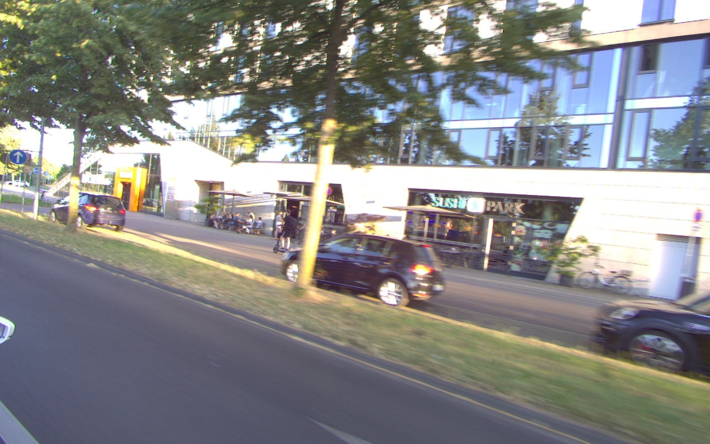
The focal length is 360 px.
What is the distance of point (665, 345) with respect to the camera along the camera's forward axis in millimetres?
5266

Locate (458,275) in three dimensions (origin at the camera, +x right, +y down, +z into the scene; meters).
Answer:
(4.29, 1.74, 15.33)

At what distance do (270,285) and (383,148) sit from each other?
3746 mm

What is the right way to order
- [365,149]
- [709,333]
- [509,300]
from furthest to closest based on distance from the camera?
[509,300], [365,149], [709,333]

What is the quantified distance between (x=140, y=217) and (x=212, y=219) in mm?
8599

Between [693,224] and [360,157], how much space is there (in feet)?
34.4

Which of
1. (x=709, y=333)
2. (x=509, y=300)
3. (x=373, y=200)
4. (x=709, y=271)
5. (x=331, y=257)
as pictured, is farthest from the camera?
(x=373, y=200)

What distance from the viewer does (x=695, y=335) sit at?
5071 mm

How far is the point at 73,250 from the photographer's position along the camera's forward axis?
9.17 metres

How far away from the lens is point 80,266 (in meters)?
8.02

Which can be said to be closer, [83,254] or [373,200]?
[83,254]

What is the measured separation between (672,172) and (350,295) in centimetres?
1414

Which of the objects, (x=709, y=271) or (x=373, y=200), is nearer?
(x=709, y=271)

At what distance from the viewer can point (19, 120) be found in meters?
15.9

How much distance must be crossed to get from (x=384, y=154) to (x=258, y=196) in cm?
2006

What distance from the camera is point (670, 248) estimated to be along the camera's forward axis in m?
14.3

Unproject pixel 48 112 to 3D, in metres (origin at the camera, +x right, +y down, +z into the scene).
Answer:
(-10.72, -4.00, 12.69)

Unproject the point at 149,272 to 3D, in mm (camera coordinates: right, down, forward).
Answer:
(-4203, 788, 7416)

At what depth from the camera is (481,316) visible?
8.07m

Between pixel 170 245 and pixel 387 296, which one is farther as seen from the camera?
pixel 170 245

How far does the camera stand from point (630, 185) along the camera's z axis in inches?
583

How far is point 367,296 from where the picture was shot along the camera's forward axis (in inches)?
352

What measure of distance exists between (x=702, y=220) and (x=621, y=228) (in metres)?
3.77
